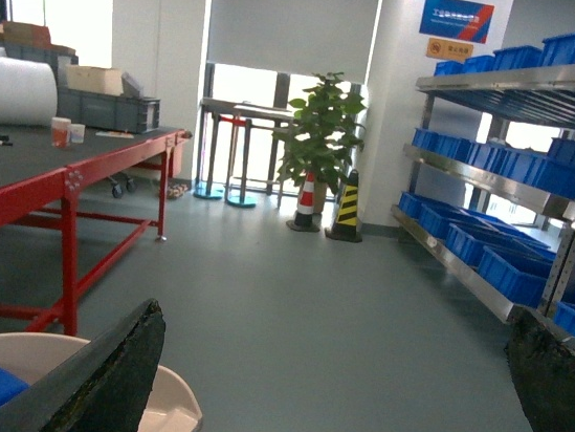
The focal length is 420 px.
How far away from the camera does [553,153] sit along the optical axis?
2.319m

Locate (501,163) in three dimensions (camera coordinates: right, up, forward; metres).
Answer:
(1.231, 0.305, 2.388)

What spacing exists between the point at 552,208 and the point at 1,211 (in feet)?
7.038

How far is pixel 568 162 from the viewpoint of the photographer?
7.316 ft

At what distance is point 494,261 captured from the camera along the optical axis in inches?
91.24

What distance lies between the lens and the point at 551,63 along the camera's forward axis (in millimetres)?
2082

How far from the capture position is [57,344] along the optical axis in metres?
0.324

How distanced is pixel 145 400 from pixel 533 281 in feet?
7.778

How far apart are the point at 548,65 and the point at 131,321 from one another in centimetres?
254.8

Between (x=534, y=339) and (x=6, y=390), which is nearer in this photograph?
(x=534, y=339)

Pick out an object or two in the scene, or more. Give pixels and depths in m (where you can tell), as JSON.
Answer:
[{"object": "potted plant", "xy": [319, 132]}, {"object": "tray", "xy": [163, 415], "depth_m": 0.305}, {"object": "silvery metal rack", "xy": [499, 174], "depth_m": 2.399}, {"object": "red-framed work table", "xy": [59, 174], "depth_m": 1.558}]

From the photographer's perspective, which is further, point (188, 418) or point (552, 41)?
point (552, 41)

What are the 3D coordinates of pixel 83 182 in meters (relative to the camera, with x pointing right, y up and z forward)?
(-0.850, 0.137, 1.766)

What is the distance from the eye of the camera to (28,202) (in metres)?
1.359

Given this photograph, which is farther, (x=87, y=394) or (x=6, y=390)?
(x=6, y=390)

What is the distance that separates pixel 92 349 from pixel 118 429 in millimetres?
16

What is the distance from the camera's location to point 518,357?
92mm

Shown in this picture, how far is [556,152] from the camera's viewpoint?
7.593 feet
